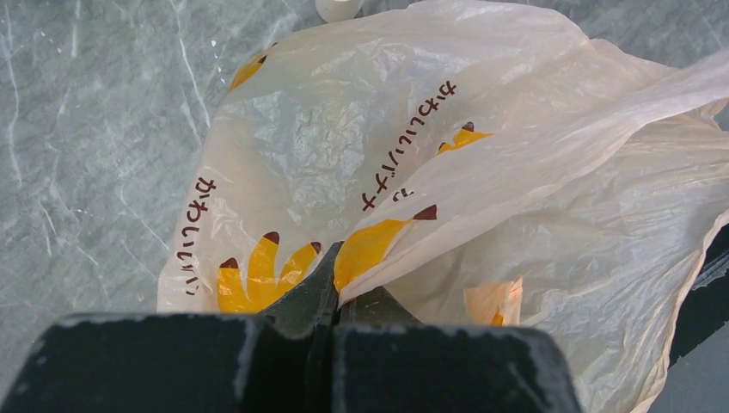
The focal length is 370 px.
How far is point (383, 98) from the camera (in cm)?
19.3
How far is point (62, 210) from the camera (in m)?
0.276
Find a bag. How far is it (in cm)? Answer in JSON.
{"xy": [449, 135], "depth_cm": 18.5}
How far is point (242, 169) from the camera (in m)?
0.195
